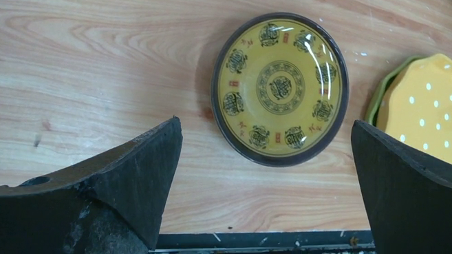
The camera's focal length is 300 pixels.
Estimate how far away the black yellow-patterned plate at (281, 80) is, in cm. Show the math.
Physical size ≈ 14.9 cm
Edge pixels: (279, 13), (279, 166)
Size in pixels = 166 − 13 = 153 px
Distance = focal length × physical size ÷ size in pixels = 300 × 14.9 ÷ 153 = 29.2 cm
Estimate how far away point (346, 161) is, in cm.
34.9
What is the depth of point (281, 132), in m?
0.305
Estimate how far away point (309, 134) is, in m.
0.316
